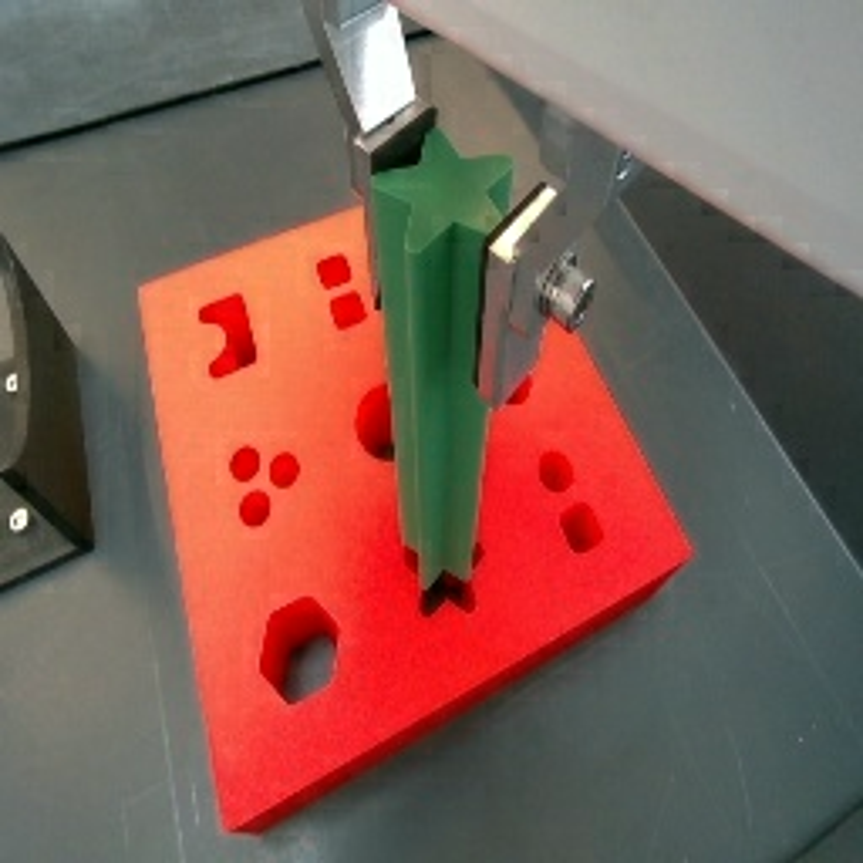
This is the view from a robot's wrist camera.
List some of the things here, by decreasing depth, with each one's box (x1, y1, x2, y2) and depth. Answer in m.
red board with holes: [142, 209, 691, 833], 0.276 m
black plastic part: [0, 236, 94, 587], 0.258 m

